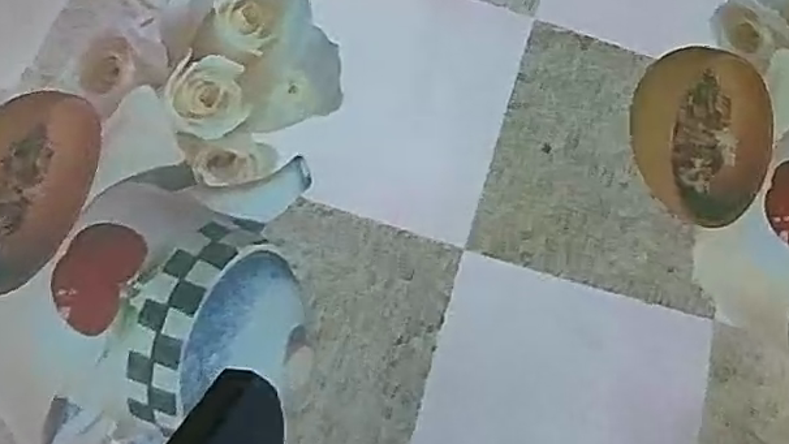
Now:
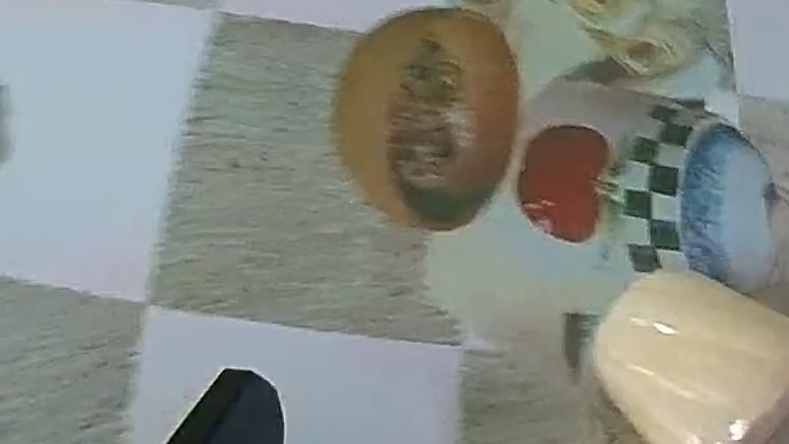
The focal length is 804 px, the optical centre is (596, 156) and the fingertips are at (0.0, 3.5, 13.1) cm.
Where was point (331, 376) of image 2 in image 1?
[610, 329]
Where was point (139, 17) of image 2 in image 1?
[465, 10]
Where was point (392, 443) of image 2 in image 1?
[653, 387]
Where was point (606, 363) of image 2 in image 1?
out of view
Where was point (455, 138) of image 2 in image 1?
[722, 156]
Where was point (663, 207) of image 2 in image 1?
out of view
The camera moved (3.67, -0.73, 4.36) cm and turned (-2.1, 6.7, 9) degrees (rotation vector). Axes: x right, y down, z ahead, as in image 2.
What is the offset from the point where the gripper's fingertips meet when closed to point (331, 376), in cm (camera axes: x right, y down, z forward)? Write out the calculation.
Same point in image 1: (610, 329)
Lens distortion: too large to triangulate
Depth by eye: about 13.7 cm
Right of the camera: about -4.8 cm
Down from the camera: about 4.0 cm
From the fingertips = (right, down, depth) - fingertips = (-4.8, 4.0, 13.7) - (0.0, 3.5, 13.1) = (-4.8, 0.5, 0.6) cm
Between the fingers? maybe
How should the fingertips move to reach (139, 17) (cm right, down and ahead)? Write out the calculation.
Same point in image 1: (465, 10)
Lens distortion: too large to triangulate
Depth by eye: about 15.6 cm
Right of the camera: about -10.2 cm
Down from the camera: about -3.1 cm
From the fingertips = (right, down, depth) - fingertips = (-10.2, -3.1, 15.6) - (0.0, 3.5, 13.1) = (-10.2, -6.6, 2.5) cm
Between the fingers? no
